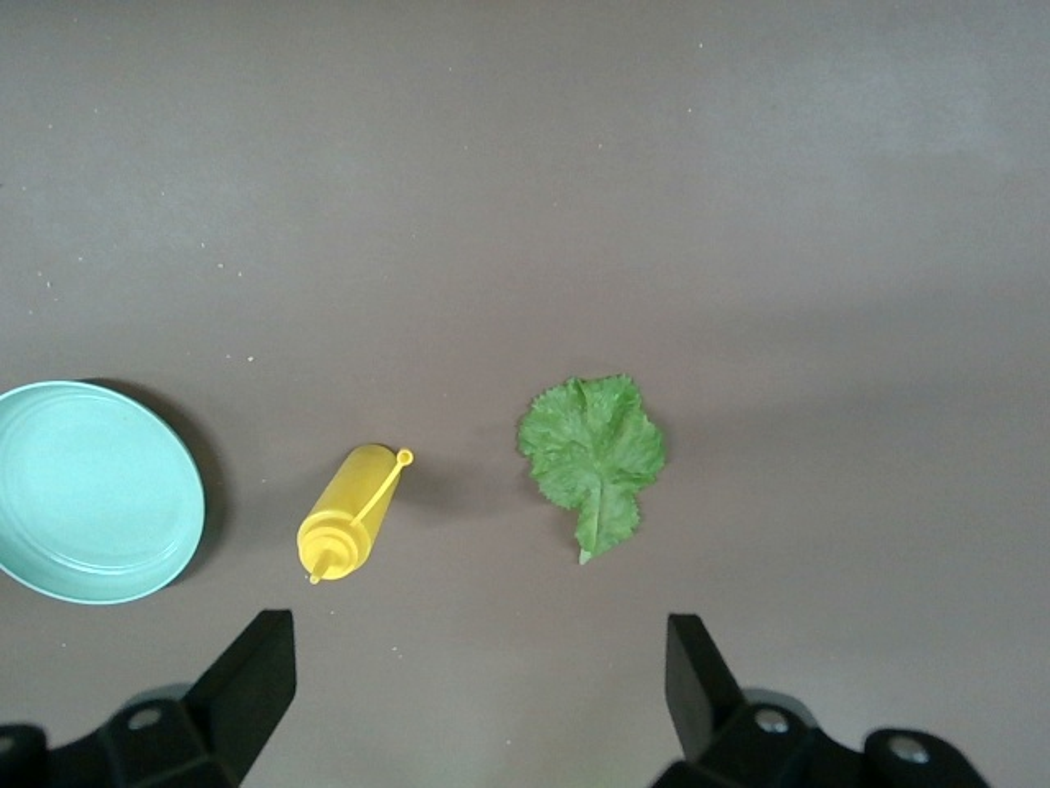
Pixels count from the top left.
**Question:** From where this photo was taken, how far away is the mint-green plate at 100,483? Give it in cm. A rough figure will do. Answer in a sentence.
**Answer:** The camera sees the mint-green plate at 100,483 at a depth of 54 centimeters.

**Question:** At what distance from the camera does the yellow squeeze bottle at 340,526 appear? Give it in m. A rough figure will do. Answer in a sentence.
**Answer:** From the lens, the yellow squeeze bottle at 340,526 is about 0.40 meters away.

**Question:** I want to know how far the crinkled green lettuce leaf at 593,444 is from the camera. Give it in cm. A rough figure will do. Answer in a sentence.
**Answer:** The crinkled green lettuce leaf at 593,444 has a depth from the camera of 54 centimeters.

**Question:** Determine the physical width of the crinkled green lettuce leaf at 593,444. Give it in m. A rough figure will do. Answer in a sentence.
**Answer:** The width of the crinkled green lettuce leaf at 593,444 is 0.11 meters.

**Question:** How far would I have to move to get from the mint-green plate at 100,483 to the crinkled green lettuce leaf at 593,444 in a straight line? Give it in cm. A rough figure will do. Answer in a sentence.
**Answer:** The mint-green plate at 100,483 and the crinkled green lettuce leaf at 593,444 sit about 42 centimeters from each other.

